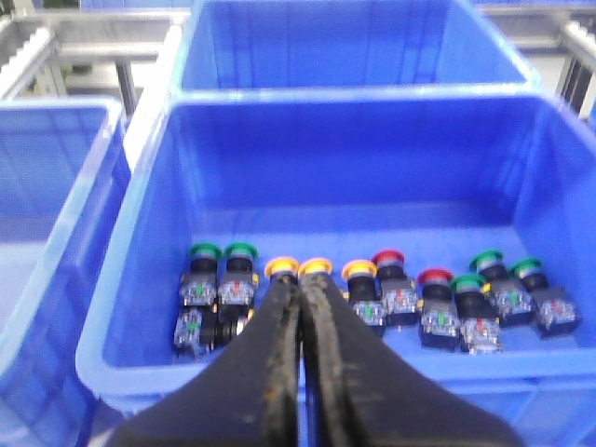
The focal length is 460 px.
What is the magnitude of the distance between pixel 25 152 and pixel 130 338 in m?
0.307

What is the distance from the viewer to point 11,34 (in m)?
1.048

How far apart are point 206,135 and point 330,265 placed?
20.1 cm

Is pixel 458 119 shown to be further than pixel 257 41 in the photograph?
No

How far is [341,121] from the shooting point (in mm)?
511

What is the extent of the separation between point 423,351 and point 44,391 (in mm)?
327

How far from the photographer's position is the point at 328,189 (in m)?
0.579

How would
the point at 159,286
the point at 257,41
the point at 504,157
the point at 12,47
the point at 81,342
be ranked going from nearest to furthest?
the point at 81,342, the point at 159,286, the point at 504,157, the point at 257,41, the point at 12,47

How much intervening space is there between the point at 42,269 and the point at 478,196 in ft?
1.645

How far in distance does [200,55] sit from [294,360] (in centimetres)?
63.4

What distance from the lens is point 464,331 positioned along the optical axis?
43.7cm

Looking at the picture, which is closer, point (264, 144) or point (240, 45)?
point (264, 144)

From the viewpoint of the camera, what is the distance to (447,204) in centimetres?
60.4

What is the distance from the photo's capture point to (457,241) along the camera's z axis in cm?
55.8

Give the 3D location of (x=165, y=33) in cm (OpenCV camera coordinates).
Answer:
(-31.4, -39.7, 108.1)

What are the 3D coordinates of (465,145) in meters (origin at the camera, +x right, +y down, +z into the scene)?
(0.197, -0.067, 0.542)

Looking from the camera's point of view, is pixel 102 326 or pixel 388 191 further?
pixel 388 191

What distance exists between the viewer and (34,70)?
942 mm

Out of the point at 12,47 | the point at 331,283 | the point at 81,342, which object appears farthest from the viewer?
the point at 12,47

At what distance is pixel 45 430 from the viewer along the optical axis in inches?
12.70

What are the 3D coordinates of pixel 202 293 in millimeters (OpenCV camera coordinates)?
(-97, 92, 461)

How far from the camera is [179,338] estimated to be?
1.408 ft

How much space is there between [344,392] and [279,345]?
0.018 m
